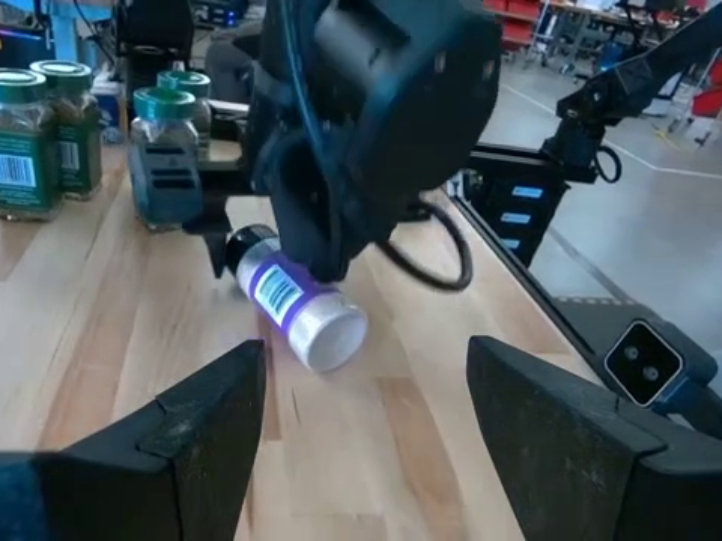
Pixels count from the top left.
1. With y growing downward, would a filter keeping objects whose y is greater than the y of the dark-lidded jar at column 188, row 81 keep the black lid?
Yes.
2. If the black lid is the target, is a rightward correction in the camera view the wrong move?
Yes.
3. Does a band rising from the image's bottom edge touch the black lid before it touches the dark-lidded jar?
Yes.
